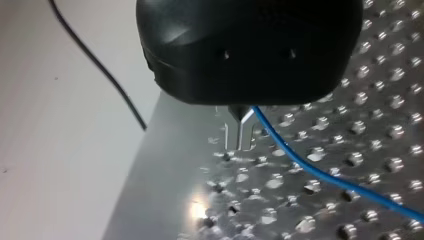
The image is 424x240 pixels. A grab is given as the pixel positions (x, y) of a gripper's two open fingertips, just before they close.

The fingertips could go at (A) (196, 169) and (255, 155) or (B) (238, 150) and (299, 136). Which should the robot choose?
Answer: B

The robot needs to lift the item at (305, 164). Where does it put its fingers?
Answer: [[238, 155], [304, 126]]

